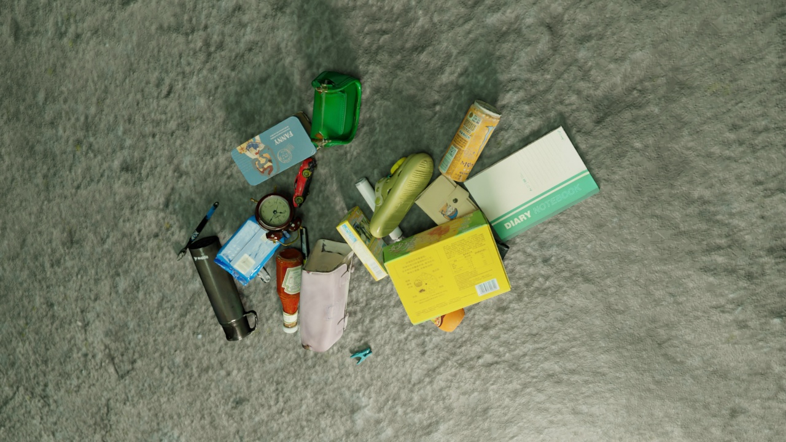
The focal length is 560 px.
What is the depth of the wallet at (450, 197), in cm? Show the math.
Edge pixels: (437, 177), (472, 212)
True size: about 9.6 cm
Size in the image = sqrt((472 - 437)^2 + (212 - 177)^2) = 49 px
Depth = focal length * true size / size in the image = 560 * 9.6 / 49 = 109.7 cm
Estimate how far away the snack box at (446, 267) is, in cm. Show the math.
Edge pixels: (393, 286), (497, 247)
True size: about 21.5 cm
Size in the image = sqrt((497 - 393)^2 + (286 - 247)^2) = 111 px
Depth = focal length * true size / size in the image = 560 * 21.5 / 111 = 108.5 cm
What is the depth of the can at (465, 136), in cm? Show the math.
Edge pixels: (490, 105), (448, 177)
True size: about 15.4 cm
Size in the image = sqrt((490 - 448)^2 + (177 - 105)^2) = 83 px
Depth = focal length * true size / size in the image = 560 * 15.4 / 83 = 103.9 cm
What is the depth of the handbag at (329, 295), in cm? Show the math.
Edge pixels: (330, 240), (317, 352)
True size: about 23.7 cm
Size in the image = sqrt((330 - 317)^2 + (352 - 240)^2) = 113 px
Depth = focal length * true size / size in the image = 560 * 23.7 / 113 = 117.5 cm
